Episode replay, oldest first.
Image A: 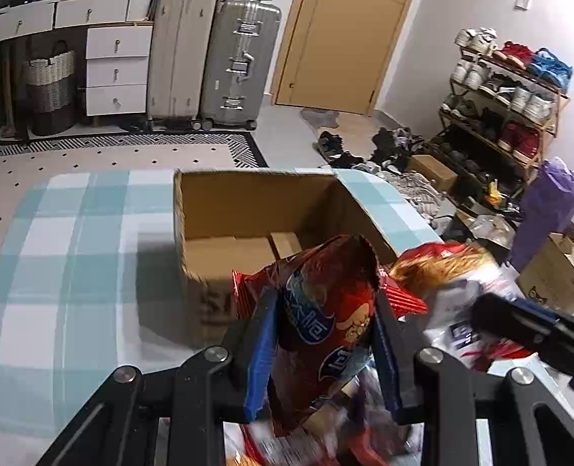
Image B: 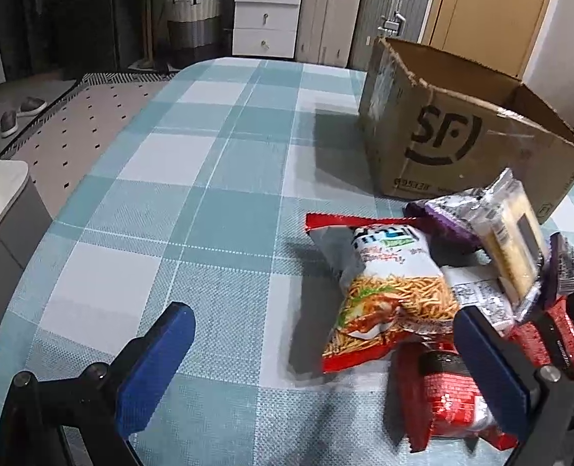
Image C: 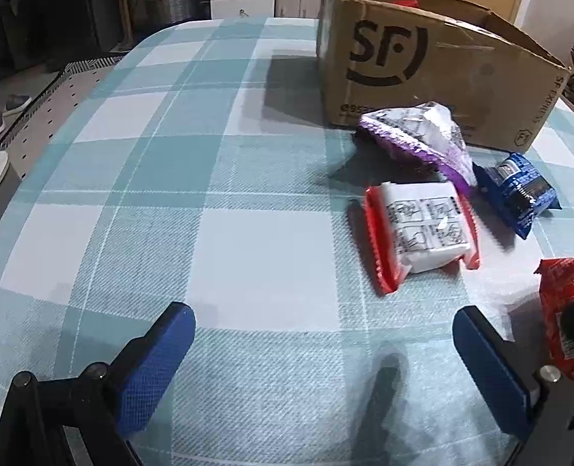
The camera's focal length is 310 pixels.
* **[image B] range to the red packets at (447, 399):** 0.12 m
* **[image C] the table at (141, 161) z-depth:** 0.21 m
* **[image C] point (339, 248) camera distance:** 0.17 m
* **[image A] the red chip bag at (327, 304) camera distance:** 0.10 m
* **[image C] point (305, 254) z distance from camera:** 0.16 m
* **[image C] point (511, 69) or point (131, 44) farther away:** point (131, 44)
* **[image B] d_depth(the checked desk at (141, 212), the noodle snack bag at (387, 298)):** 0.09 m
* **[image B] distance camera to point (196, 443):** 0.12 m
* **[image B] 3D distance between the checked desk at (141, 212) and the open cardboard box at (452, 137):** 0.24 m
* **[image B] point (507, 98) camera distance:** 0.28 m
